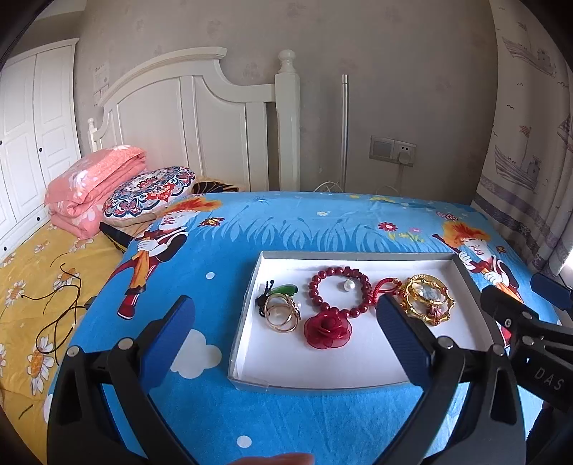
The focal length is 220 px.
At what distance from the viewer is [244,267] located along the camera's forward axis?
0.305 meters

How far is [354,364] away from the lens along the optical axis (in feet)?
0.595

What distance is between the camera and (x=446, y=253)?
0.262 meters

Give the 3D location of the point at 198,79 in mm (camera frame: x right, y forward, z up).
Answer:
(-359, 690, 643)

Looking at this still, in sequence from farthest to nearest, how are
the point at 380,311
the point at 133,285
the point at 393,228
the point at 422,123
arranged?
the point at 422,123
the point at 393,228
the point at 133,285
the point at 380,311

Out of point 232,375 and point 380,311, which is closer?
point 380,311

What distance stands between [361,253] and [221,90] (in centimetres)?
80.5

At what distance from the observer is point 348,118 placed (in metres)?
0.687

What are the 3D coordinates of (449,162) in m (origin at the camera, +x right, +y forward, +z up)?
(0.622, 0.637, 0.278)

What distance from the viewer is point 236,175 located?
35.14 inches

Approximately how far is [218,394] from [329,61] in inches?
35.26

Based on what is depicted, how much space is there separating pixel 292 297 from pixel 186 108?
0.925 metres

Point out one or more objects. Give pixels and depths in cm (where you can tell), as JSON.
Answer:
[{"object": "blue cartoon-print cloth", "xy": [222, 250], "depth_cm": 33.5}, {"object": "red bead bracelet", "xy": [340, 292]}, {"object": "shallow white tray", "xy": [322, 368], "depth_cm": 18.1}]

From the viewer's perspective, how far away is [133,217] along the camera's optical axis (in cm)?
55.9

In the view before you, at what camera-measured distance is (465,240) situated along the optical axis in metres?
0.337

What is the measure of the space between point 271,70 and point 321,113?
0.847 ft

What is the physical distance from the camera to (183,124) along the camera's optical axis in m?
0.821

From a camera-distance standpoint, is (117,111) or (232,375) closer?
(232,375)
